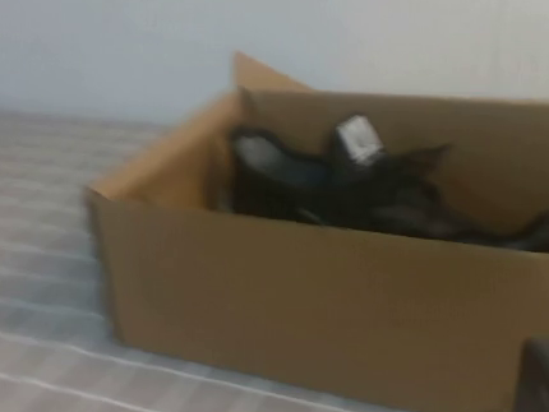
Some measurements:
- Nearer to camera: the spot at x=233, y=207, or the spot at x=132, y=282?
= spot at x=132, y=282
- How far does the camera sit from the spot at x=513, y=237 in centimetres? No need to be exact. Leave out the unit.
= 58
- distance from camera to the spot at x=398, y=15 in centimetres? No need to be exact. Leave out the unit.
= 78
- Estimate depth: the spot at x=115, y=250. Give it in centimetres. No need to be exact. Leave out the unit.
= 51
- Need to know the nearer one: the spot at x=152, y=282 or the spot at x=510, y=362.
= spot at x=510, y=362
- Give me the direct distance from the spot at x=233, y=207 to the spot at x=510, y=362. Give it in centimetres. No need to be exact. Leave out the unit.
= 28
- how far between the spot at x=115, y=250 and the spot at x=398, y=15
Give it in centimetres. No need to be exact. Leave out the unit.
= 42
